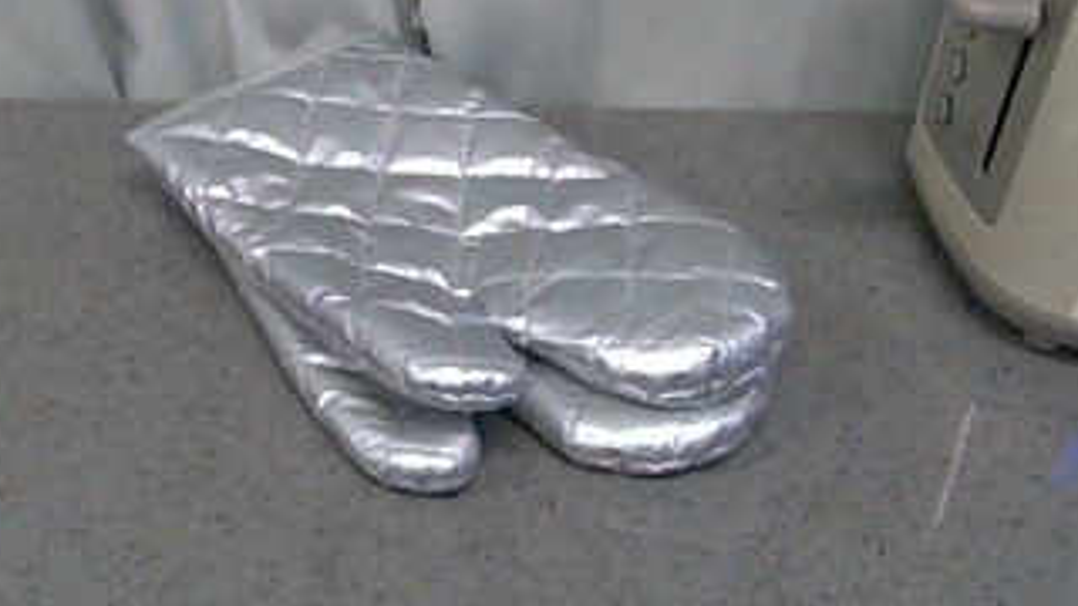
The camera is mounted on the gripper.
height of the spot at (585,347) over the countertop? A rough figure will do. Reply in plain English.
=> Its height is 4 cm.
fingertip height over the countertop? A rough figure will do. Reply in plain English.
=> I'd estimate 28 cm.
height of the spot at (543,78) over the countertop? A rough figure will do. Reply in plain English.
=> It's 2 cm up.
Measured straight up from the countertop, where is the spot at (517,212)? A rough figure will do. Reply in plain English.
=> It's 3 cm up.
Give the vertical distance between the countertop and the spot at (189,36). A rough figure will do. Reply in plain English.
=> It's 3 cm up.
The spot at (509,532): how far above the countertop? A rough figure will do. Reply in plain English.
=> Its height is 0 cm.
